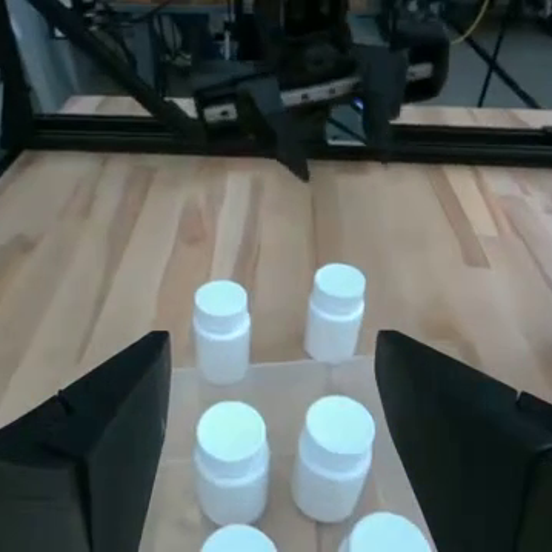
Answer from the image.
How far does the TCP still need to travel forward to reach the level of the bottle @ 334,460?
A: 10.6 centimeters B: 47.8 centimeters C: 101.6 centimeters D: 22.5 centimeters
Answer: A
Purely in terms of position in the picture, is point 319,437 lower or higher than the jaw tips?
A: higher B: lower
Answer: B
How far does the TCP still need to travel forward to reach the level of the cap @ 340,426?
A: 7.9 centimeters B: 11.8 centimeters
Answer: B
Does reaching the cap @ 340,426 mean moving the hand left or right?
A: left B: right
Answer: B
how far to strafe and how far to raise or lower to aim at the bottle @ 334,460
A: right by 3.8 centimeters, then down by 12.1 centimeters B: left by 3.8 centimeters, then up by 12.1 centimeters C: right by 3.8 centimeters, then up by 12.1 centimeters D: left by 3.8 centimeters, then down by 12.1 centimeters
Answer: A
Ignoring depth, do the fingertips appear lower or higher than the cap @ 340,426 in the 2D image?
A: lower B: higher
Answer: B
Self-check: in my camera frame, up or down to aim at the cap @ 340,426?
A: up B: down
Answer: B
